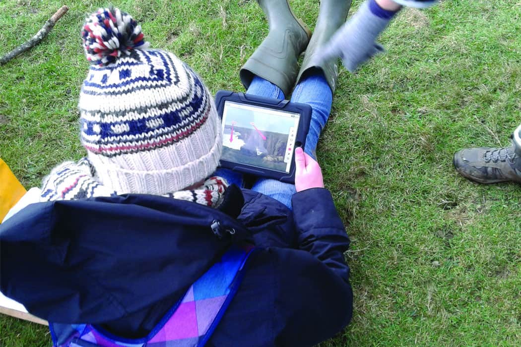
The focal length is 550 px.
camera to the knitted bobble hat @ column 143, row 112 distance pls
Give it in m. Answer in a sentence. The knitted bobble hat @ column 143, row 112 lies at roughly 0.838 meters from the camera.
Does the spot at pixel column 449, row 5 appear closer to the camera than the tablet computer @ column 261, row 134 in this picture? Nope
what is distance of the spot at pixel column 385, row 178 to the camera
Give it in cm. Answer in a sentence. Looking through the camera, the spot at pixel column 385, row 178 is about 140.3 centimeters away.
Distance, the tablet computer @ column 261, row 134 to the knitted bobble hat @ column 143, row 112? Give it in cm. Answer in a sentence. Going straight from the tablet computer @ column 261, row 134 to the knitted bobble hat @ column 143, row 112 covers 52.5 centimeters.
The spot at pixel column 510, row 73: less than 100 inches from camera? Yep
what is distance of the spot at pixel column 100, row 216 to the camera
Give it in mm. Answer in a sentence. The spot at pixel column 100, row 216 sits 814 millimeters from the camera.
